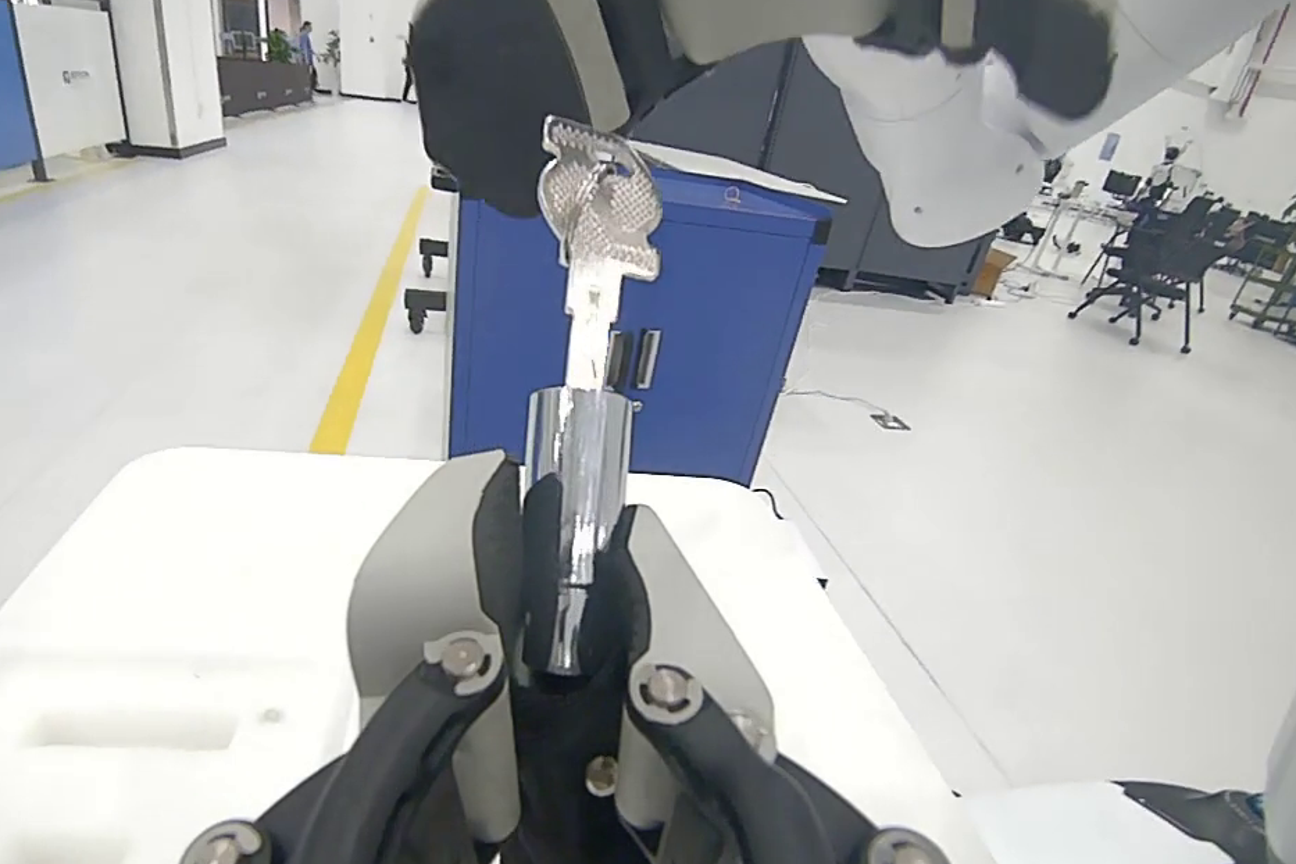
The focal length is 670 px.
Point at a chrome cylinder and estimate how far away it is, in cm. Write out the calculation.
Location: (579, 431)
Opposite edges: (562, 672), (582, 390)
Span in pixels = √((582 − 562)² + (672 − 390)²) = 283 px
Physical span ≈ 4.9 cm
Distance from the camera = focal length × physical span ÷ span in pixels = 670 × 4.9 ÷ 283 = 11.6 cm
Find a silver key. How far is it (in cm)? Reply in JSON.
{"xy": [597, 190], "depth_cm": 12.9}
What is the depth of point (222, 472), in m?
0.590
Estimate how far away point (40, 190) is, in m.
3.903
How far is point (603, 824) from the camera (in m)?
0.108
